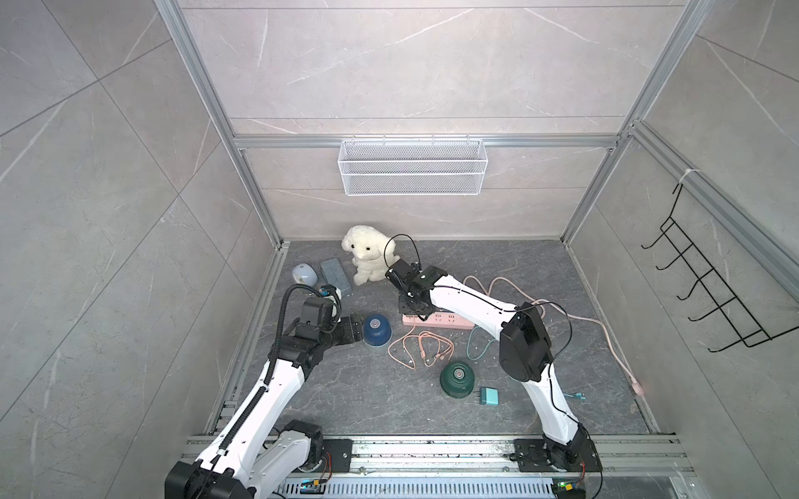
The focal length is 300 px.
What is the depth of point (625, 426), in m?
0.791
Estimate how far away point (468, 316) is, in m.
0.620
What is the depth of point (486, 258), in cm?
117.2
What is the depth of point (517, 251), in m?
1.202
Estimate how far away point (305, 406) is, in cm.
83.4
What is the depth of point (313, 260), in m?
1.172
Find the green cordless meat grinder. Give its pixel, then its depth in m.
(457, 379), 0.765 m
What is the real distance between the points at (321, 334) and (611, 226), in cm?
99.2
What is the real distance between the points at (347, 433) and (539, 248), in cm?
95.5
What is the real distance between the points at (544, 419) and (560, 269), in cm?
65.9
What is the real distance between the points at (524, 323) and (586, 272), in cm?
75.6
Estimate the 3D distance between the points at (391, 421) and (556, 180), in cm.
94.6
